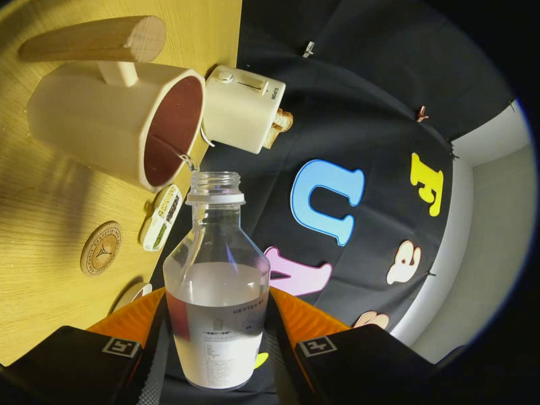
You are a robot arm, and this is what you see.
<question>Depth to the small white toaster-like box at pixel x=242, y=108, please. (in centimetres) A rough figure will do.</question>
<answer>38</answer>
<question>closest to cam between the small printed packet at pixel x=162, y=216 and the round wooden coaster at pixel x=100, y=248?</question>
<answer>round wooden coaster</answer>
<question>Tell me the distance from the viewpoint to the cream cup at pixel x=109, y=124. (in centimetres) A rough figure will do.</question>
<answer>6</answer>
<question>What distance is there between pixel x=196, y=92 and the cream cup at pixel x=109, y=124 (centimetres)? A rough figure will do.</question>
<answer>7</answer>
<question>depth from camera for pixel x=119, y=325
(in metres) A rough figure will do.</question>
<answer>0.07</answer>
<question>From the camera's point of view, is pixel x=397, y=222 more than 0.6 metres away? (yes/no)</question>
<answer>yes</answer>
